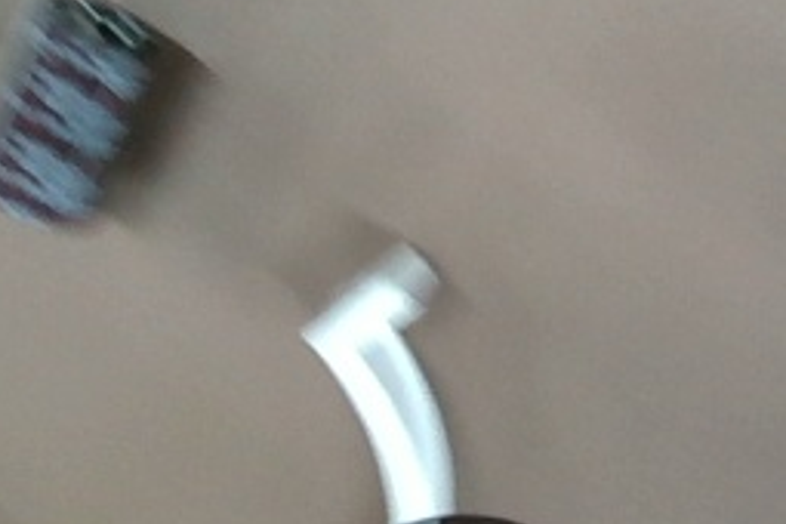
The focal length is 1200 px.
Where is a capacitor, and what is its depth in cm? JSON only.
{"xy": [84, 53], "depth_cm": 25.3}
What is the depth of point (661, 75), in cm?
26.8
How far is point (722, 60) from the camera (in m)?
0.27
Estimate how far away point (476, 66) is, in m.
0.27
